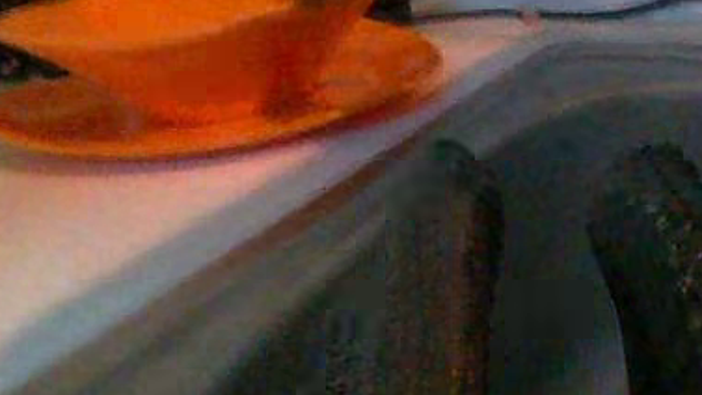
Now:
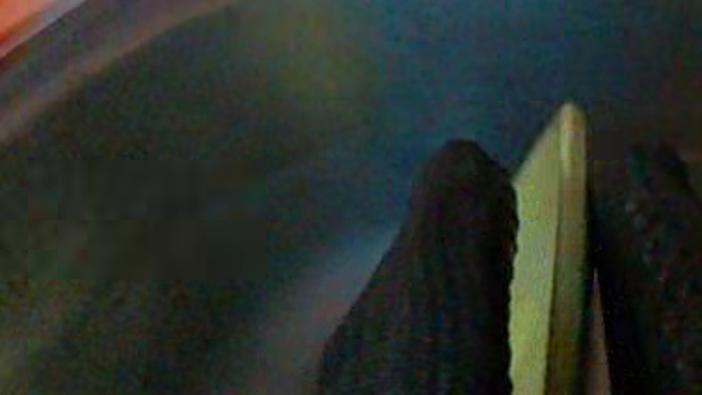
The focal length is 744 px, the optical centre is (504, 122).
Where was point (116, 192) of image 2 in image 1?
[511, 234]
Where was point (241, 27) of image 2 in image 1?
[620, 119]
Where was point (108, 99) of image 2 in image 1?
[520, 157]
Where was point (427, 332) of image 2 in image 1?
on the gripper
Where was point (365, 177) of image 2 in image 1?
hidden
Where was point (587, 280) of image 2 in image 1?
on the gripper
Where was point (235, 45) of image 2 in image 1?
[613, 133]
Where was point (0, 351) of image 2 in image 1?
hidden
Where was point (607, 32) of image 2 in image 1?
out of view
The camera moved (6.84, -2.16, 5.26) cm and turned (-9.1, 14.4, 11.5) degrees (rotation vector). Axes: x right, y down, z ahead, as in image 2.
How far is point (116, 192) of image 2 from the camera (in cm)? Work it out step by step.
In image 1: (511, 234)
Lens distortion: small
Corrected for the turn = (511, 234) rotated by (9.1, -14.4, -11.5) degrees = (333, 132)
Parallax in x = 333 - 116 = 217 px
Pixels from centre = 333 - 504 = -171 px
Depth = (focal length × move right - pixels from centre × move ahead) / parallax = (744 × 6.84 - (-171) × 5.26) / 217 = (5088.96 - (-899.46)) / 217 = 5988.42 / 217 = 27.6 cm
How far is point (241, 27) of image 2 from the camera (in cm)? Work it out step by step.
In image 1: (620, 119)
Lens distortion: small
Corrected for the turn = (620, 119) rotated by (9.1, -14.4, -11.5) degrees = (418, -4)
Parallax in x = 418 - 241 = 177 px
Pixels from centre = 418 - 504 = -86 px
Depth = (focal length × move right - pixels from centre × move ahead) / parallax = (744 × 6.84 - (-86) × 5.26) / 177 = (5088.96 - (-452.36)) / 177 = 5541.32 / 177 = 31.3 cm
